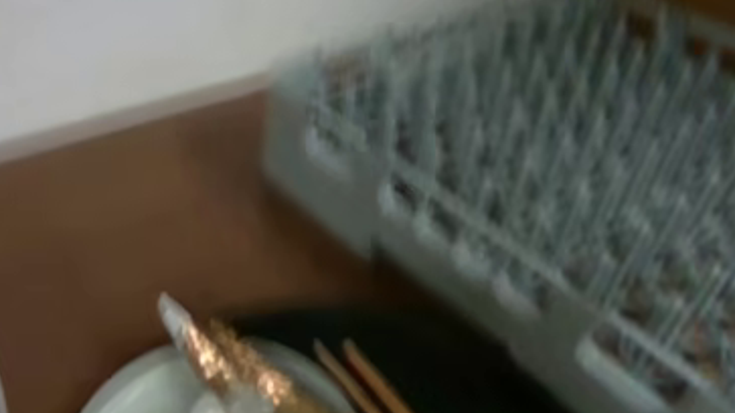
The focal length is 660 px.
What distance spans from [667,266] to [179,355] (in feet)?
1.368

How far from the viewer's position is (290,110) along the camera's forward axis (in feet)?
1.907

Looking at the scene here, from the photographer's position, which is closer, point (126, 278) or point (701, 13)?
point (126, 278)

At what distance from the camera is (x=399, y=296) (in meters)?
0.540

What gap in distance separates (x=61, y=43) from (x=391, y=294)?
0.395m

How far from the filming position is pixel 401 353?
49.2cm

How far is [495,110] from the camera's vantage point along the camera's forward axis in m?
0.719

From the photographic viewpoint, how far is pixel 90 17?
0.616m

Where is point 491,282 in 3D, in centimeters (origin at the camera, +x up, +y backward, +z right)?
(-5.5, -47.9, 8.7)

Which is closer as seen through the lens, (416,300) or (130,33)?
(416,300)

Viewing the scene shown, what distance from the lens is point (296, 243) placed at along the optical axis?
57.3 cm

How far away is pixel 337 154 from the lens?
56.4 cm

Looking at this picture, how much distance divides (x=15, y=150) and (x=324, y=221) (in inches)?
12.63

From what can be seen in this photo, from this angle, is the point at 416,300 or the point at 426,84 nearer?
the point at 416,300

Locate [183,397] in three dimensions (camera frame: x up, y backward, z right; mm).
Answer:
(-129, -431, -125)

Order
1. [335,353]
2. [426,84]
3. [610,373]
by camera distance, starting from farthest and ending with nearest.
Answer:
[426,84]
[335,353]
[610,373]

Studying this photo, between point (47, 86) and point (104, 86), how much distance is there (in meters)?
0.058

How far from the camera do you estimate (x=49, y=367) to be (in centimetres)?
44.4

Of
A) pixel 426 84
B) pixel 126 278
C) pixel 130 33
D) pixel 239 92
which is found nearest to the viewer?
pixel 126 278

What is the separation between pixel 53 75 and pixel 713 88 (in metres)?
0.714

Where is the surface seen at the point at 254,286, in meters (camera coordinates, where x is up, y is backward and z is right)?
(-0.065, -0.529, -0.093)

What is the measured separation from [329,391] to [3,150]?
0.427 meters

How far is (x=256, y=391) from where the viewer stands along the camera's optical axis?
1.355ft
